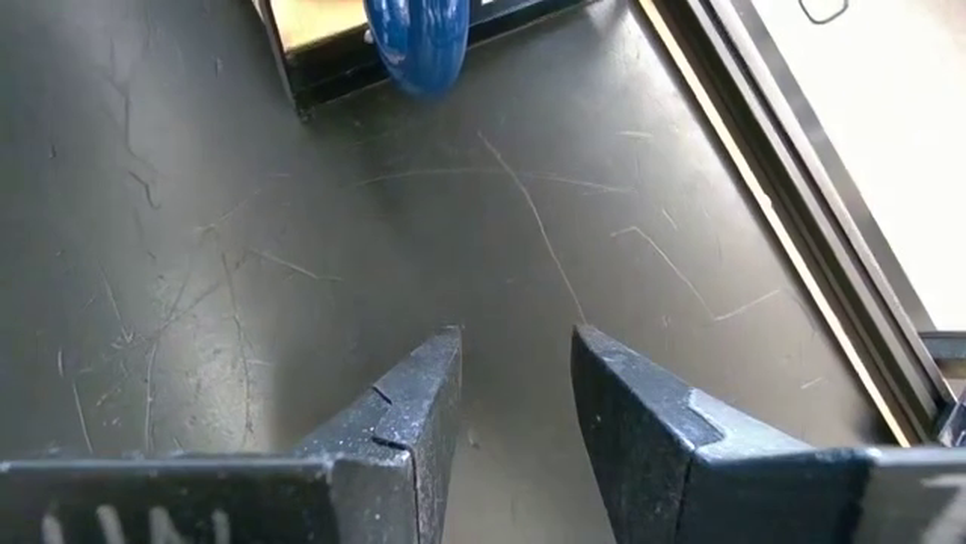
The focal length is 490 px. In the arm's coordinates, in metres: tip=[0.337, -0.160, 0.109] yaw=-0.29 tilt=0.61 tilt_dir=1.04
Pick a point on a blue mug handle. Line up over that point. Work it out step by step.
Blue mug handle: pixel (415, 43)
Where the gripper would land: (465, 371)
Offset right in the picture ≈ -0.028 m
Offset up in the picture ≈ 0.092 m
Picture right, in the arm's axes = (cos(yaw), sin(yaw)) = (cos(-0.29), sin(-0.29)) = (0.958, -0.286)
Picture up, in the arm's axes = (-sin(yaw), cos(yaw)) = (0.286, 0.958)
Move = offset right · picture right + offset up · picture up = -0.028 · (0.958, -0.286) + 0.092 · (0.286, 0.958) = (-0.001, 0.096) m
Target = tip + move = (0.337, -0.160) + (-0.001, 0.096) = (0.336, -0.064) m
Distance to move = √((-0.001)² + 0.096²) = 0.096 m
Lined up already (within 0.02 m)? 0.096 ≥ 0.02, so no
